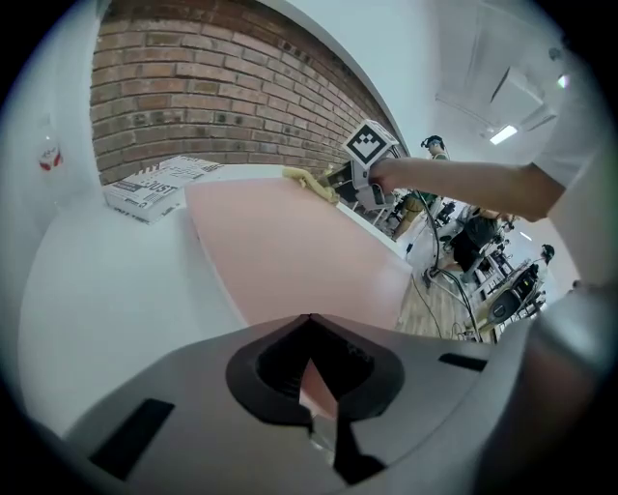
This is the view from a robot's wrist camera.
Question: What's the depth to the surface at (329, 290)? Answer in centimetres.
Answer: 14.9 cm.

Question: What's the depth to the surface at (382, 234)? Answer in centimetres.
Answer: 41.9 cm.

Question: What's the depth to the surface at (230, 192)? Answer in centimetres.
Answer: 21.2 cm.

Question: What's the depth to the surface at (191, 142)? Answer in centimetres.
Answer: 42.0 cm.

